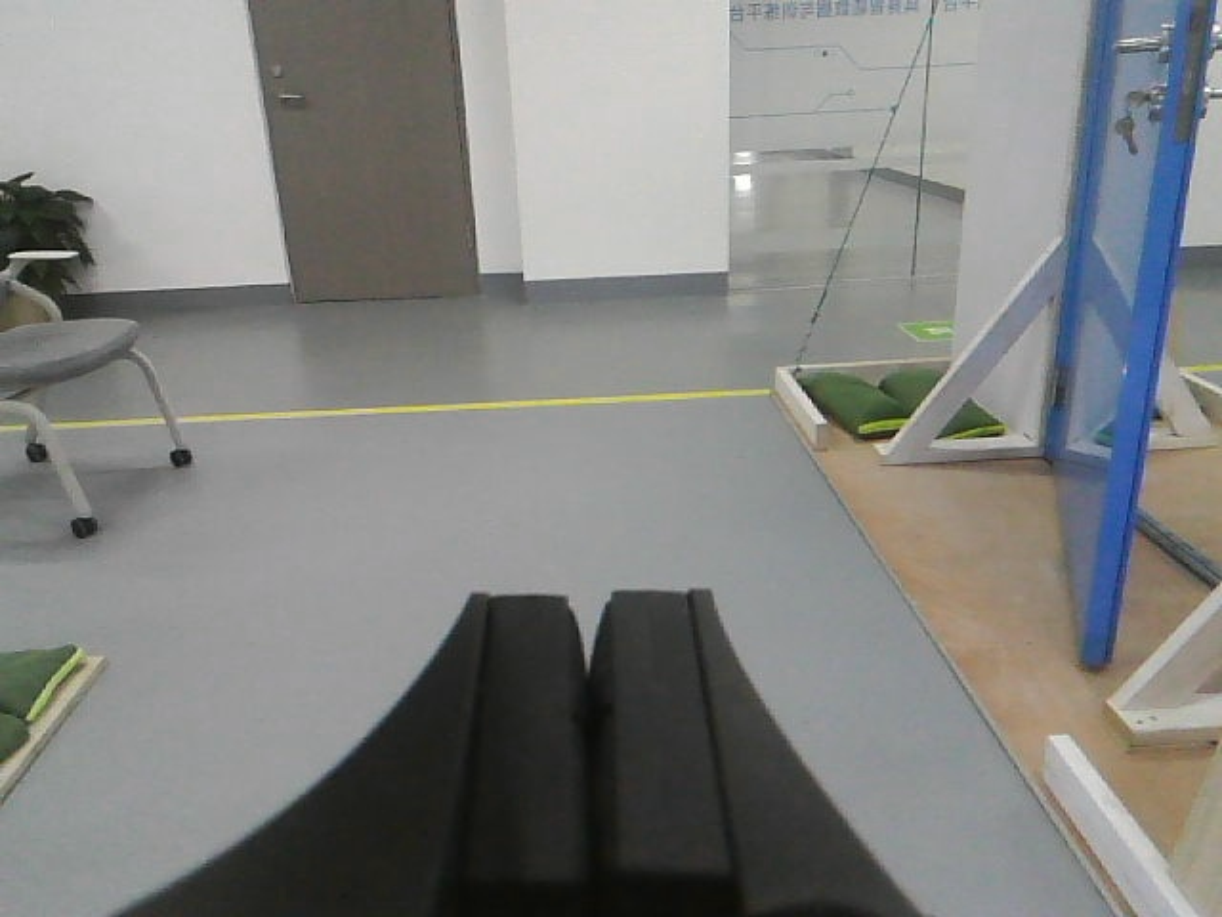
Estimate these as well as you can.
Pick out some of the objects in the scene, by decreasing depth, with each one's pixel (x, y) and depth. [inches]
green sandbag: [907, 388], 109.9 in
green sandbag: [858, 405], 104.4 in
blue door: [1144, 104], 53.2 in

